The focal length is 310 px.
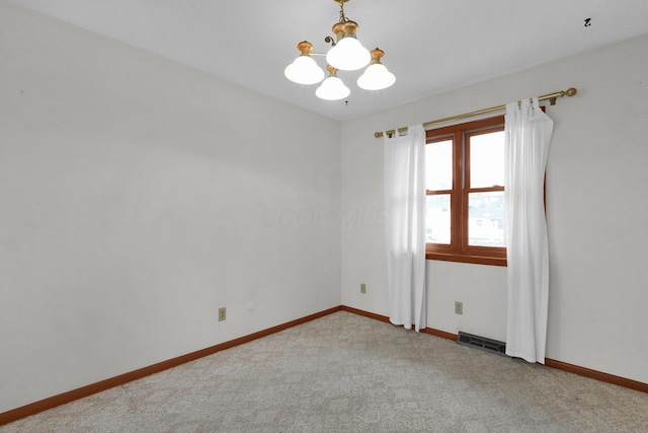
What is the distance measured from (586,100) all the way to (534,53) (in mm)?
565

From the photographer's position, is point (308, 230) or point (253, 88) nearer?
point (253, 88)

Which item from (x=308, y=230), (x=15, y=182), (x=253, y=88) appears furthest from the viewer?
(x=308, y=230)

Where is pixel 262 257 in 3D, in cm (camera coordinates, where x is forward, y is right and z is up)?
(329, -66, -44)

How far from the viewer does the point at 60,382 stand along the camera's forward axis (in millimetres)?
2068

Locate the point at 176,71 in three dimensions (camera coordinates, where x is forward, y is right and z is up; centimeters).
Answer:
(264, -127, 125)

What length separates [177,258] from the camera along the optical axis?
2646 mm

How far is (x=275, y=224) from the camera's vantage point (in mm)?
3434

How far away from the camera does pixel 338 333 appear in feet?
11.1

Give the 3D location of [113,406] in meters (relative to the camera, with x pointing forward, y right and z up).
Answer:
(2.06, -1.42, -1.28)

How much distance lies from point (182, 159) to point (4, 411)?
201cm

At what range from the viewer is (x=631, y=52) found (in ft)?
7.45

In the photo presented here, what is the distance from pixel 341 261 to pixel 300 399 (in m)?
2.18

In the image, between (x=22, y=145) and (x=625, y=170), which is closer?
(x=22, y=145)

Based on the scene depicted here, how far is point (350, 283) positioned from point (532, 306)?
6.79 ft

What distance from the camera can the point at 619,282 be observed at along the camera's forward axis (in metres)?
2.31

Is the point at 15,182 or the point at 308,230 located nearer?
the point at 15,182

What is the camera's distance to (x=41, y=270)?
2010mm

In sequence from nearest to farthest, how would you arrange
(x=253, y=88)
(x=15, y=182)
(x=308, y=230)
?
(x=15, y=182)
(x=253, y=88)
(x=308, y=230)

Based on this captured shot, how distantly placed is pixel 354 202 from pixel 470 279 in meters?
1.66

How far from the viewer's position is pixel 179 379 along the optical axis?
7.89ft

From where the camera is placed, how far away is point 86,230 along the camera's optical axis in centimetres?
218

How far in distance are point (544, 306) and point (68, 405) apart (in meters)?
3.65
